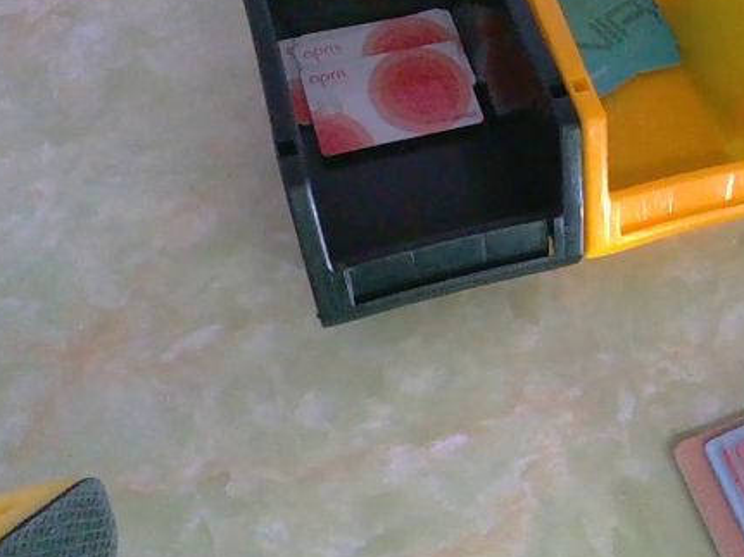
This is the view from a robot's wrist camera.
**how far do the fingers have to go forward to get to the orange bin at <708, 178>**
219 mm

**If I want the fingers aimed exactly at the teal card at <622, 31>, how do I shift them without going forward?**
right 100 mm / up 1 mm

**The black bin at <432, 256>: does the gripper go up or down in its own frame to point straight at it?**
down

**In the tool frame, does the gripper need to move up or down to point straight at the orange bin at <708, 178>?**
down

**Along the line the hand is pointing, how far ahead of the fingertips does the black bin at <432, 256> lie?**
184 mm

